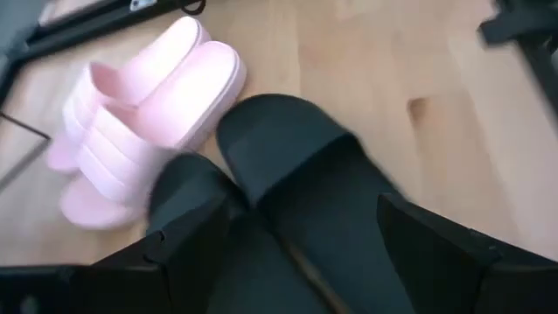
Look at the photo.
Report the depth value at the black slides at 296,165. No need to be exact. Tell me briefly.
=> Looks like 0.19 m.
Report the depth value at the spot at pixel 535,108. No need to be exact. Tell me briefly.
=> Looks like 0.21 m.
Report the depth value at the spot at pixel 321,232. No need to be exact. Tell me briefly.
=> Looks like 0.21 m.
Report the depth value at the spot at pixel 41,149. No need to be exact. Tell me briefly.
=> Looks like 0.41 m.
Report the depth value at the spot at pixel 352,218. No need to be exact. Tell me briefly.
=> Looks like 0.21 m.
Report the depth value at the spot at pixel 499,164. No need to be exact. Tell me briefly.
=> Looks like 0.20 m.
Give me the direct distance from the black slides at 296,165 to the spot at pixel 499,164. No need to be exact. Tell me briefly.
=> Looks like 0.15 m.
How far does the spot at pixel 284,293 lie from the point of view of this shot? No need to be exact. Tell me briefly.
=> 0.20 m.
